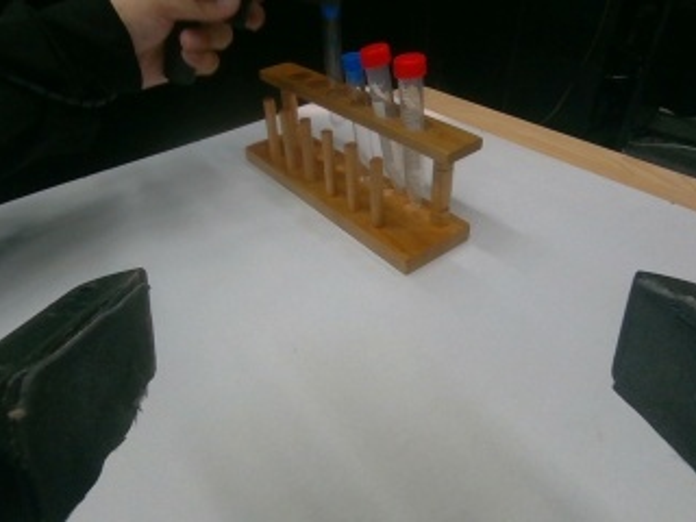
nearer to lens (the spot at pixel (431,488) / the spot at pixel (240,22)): The spot at pixel (431,488)
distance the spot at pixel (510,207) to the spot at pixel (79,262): 36cm
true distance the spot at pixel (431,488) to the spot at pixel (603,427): 10cm
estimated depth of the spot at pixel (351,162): 35cm
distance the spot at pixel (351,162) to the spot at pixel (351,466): 21cm
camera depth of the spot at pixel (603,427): 25cm
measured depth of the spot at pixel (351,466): 23cm
